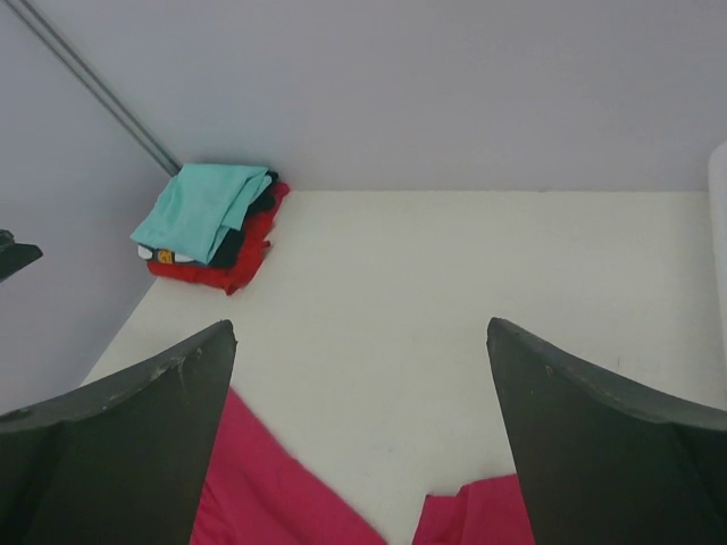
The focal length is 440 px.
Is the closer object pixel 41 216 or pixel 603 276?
pixel 603 276

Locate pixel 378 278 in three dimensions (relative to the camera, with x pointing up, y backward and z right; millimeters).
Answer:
(0, -646, 20)

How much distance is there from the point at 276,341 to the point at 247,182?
0.30 m

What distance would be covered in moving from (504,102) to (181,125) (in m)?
0.60

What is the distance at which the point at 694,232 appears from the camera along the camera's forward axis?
1.631 feet

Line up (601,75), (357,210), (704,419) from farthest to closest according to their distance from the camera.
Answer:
1. (357,210)
2. (601,75)
3. (704,419)

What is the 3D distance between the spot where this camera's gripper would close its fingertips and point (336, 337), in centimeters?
47.1

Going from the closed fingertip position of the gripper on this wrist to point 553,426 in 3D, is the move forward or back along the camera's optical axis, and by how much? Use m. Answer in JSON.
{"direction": "back", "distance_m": 0.050}

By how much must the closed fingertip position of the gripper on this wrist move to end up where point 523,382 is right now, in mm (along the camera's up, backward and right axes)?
(-10, 30, 44)

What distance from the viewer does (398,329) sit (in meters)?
0.58

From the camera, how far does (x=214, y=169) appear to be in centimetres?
83.6

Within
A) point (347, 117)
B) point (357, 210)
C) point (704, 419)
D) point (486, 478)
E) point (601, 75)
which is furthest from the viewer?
point (357, 210)

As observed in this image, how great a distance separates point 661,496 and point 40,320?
960mm

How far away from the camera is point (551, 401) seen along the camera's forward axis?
10.1 cm

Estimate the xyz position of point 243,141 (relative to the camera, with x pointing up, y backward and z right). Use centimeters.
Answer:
(24.9, -80.1, -22.0)

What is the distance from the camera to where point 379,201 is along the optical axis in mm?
748

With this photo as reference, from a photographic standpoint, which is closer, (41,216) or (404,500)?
(404,500)

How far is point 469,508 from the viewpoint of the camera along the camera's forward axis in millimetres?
409

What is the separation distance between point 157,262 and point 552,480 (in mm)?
848

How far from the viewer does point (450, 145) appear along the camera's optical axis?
62.2 cm

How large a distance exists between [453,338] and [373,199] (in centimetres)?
31.7

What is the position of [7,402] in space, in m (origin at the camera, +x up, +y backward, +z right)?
(-0.205, -0.726, -0.591)

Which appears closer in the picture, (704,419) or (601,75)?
(704,419)

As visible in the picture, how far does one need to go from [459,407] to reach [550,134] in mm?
349

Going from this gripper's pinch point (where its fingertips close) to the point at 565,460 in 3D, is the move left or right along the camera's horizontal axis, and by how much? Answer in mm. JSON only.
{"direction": "right", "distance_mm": 44}

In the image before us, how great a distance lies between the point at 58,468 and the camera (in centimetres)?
6.4

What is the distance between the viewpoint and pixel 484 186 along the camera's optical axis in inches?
25.97
